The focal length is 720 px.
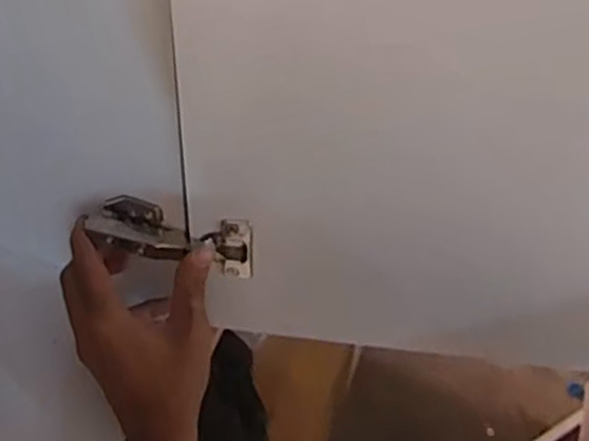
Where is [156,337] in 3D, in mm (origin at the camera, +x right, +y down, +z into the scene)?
(-92, 77, 483)

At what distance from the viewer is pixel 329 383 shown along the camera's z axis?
2212 mm

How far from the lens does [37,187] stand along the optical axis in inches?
21.54

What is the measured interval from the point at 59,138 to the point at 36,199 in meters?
0.055

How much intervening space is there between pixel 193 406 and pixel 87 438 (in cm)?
11.5

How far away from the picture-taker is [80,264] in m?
0.496

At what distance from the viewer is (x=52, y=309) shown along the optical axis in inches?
22.29

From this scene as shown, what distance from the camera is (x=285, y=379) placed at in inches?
81.13

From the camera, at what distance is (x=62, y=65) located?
1.674 ft

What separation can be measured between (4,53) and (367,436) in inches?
95.21

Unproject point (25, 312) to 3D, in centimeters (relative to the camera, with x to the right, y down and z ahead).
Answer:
(-21.4, 7.4, 56.4)

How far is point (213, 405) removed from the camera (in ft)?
5.694

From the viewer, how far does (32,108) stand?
52.2 centimetres

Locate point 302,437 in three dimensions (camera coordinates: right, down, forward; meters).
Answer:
(0.011, 0.577, 2.065)

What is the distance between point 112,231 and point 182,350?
9.5 centimetres

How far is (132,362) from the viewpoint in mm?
480

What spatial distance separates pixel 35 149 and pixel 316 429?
1.753m

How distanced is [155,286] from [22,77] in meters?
0.199
